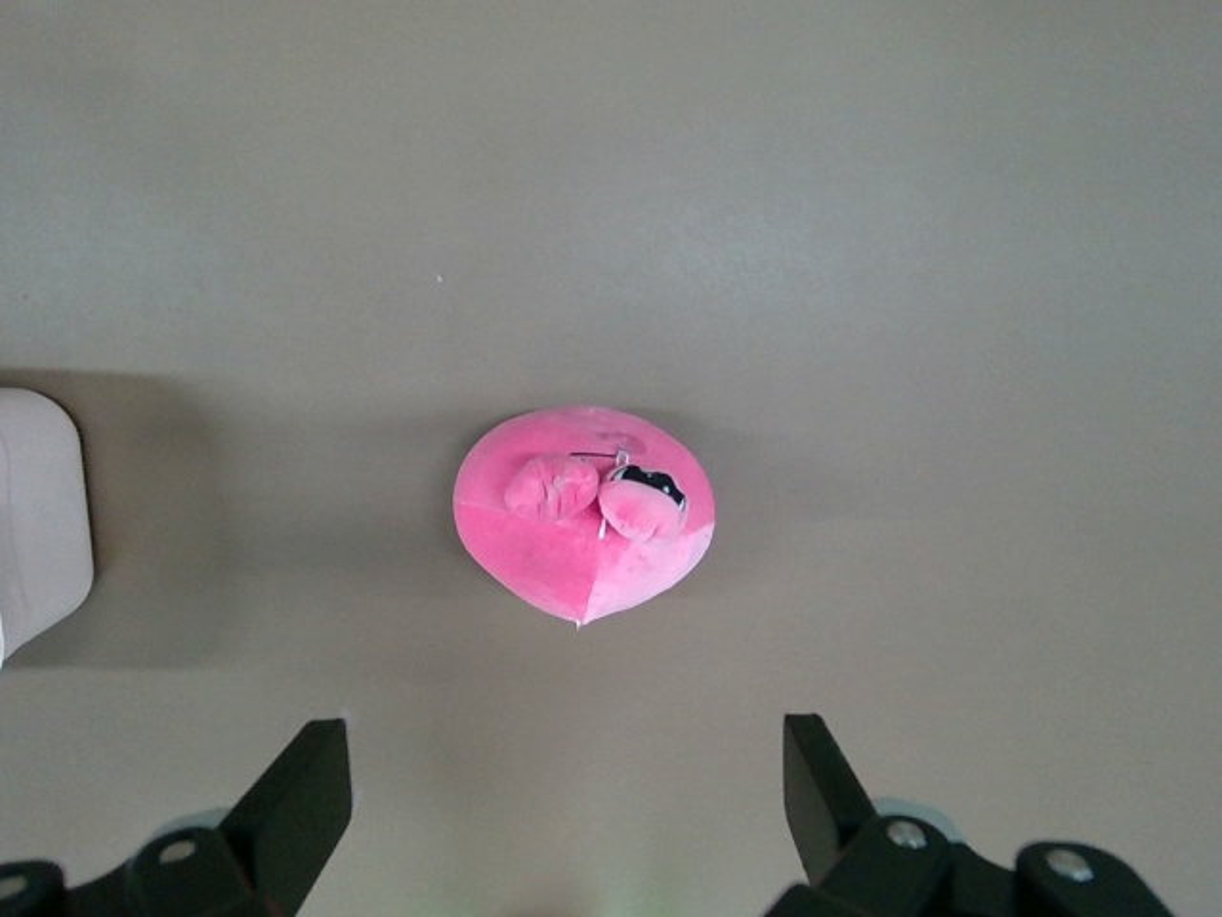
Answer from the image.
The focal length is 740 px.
Prompt: How wide is the toy @ (583, 505) from the gripper's point of view? Answer in inches. Answer in JSON.
Response: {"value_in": 7.0}

